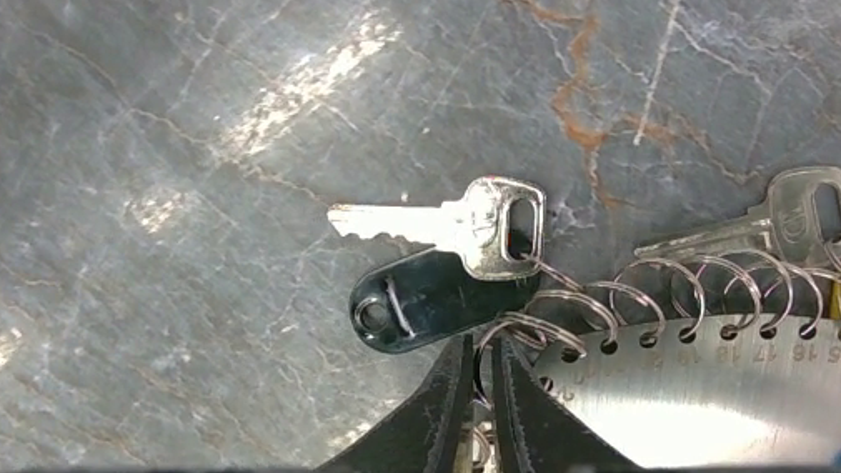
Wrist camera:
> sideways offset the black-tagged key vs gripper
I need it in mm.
16 left
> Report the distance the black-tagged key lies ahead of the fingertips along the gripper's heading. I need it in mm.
15
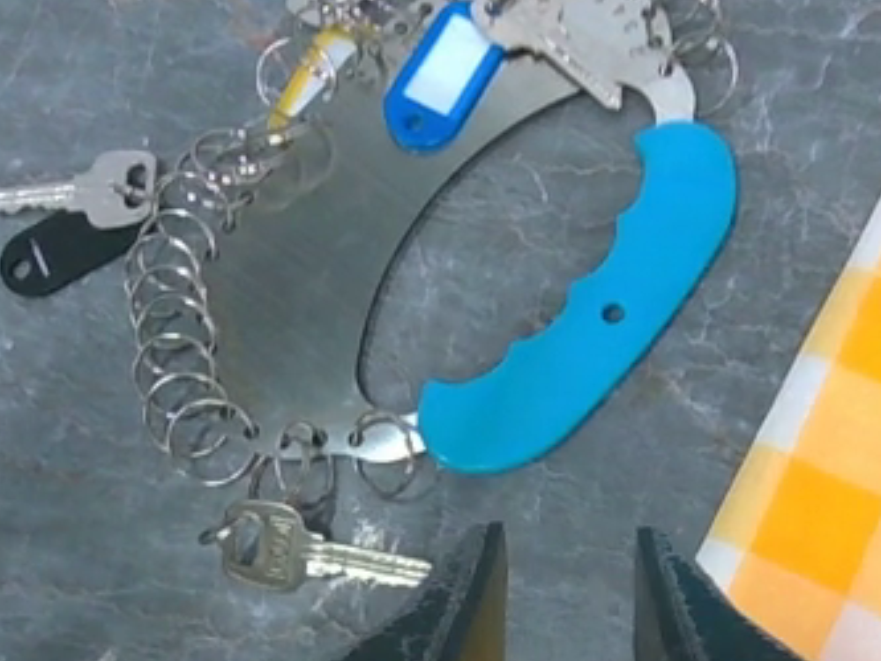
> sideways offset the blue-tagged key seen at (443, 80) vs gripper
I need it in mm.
37 left
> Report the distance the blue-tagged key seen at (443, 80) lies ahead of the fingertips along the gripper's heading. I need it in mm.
181
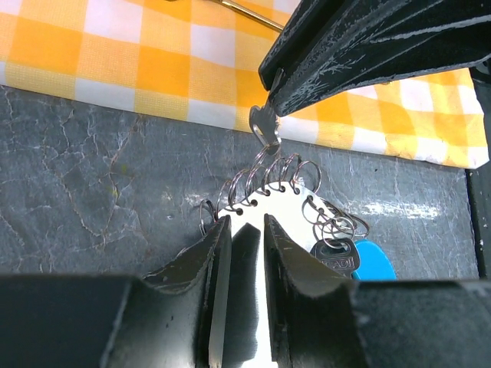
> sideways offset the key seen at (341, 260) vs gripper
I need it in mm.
53 right
